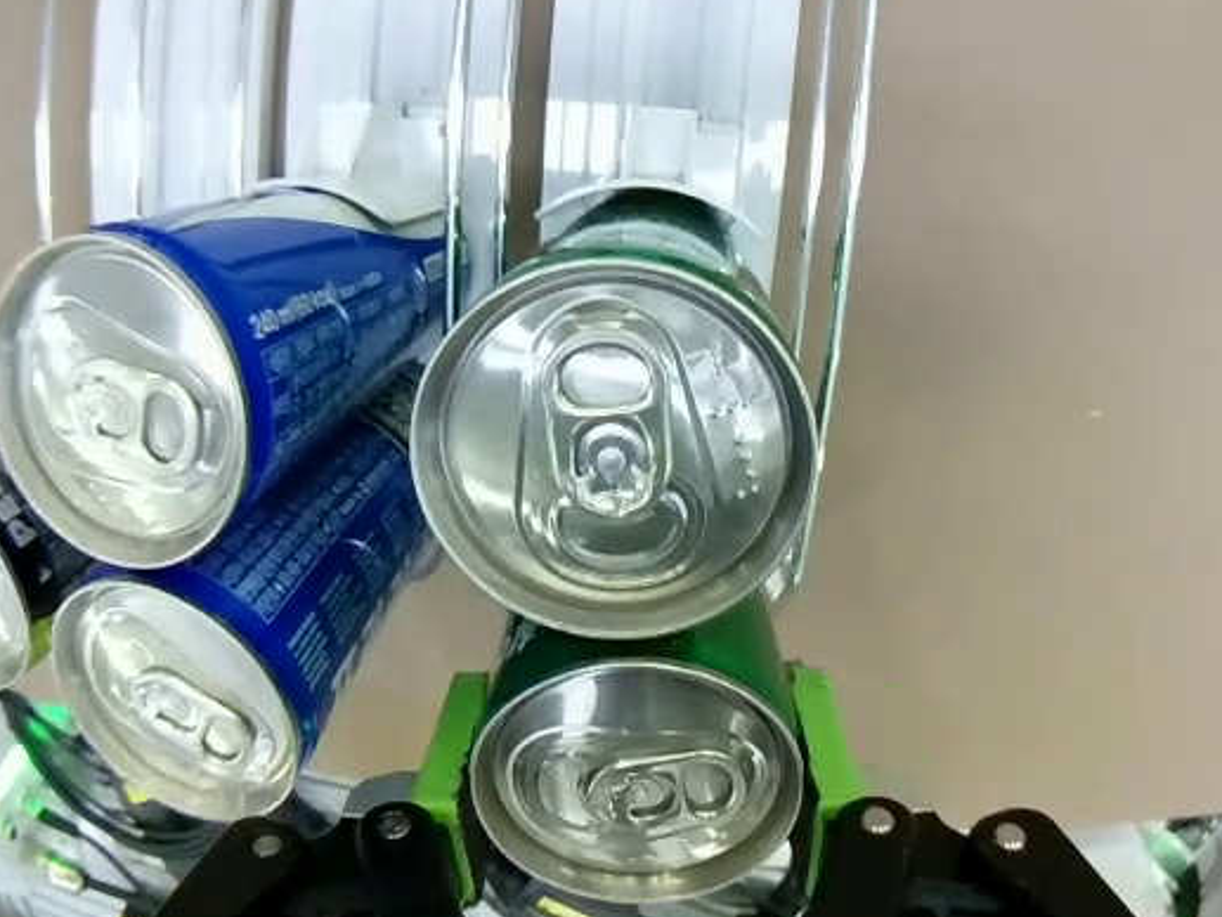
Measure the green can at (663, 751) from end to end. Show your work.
Physical size: about 4.5 cm
Opposite edges: (470, 769), (798, 740)
Apparent size = sqrt((798 - 470)^2 + (769 - 740)^2) = 329 px
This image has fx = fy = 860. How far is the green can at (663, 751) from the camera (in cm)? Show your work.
Depth = focal length * physical size / apparent size = 860 * 4.5 / 329 = 11.8 cm
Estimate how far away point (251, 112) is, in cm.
21.9
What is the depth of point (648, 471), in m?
0.10
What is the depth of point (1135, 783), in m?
0.30
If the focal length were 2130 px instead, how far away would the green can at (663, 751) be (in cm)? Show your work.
Depth = focal length * physical size / apparent size = 2130 * 4.5 / 329 = 29.1 cm
